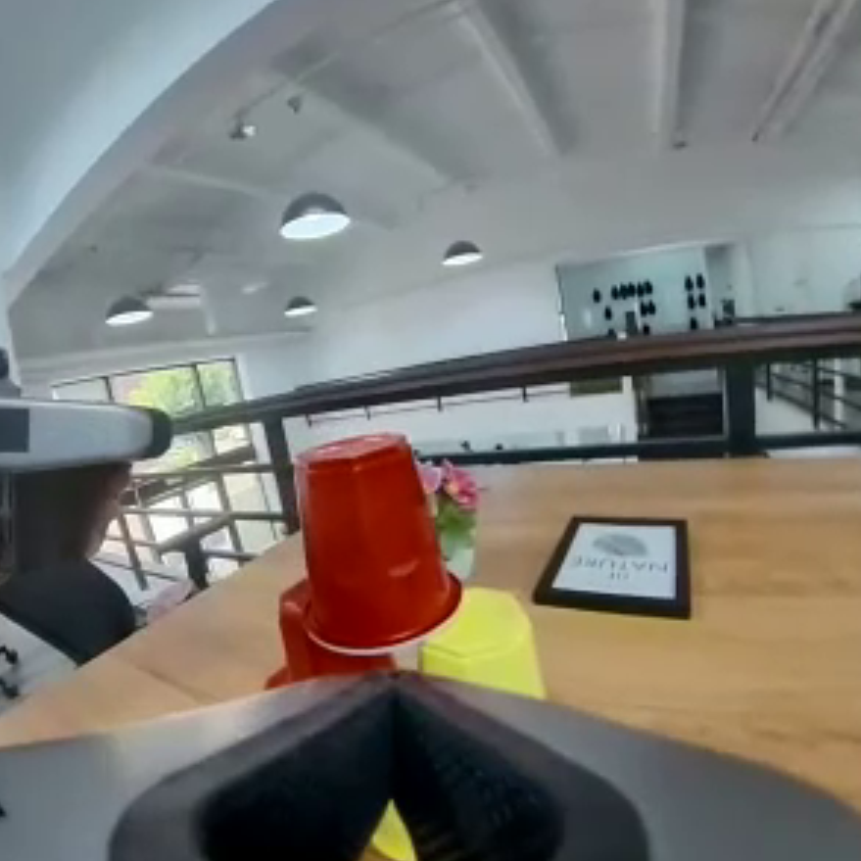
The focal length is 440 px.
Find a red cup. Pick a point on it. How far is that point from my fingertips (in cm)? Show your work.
Where the fingertips would meet: at (364, 668), depth ≈ 10.7 cm
Red cup: at (383, 589), depth ≈ 17.0 cm
Forward = object depth - fingertip depth = 17.0 - 10.7 = 6.3 cm
Right of the fingertips ≈ 0.4 cm
Down from the fingertips ≈ -0.2 cm
Distance = sqrt(forward^2 + right^2 + down^2) = sqrt(6.3^2 + 0.4^2 + (-0.2)^2) = 6.3 cm
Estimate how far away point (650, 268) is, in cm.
521.1
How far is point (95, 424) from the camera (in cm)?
15.9
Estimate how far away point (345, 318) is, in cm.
662.7
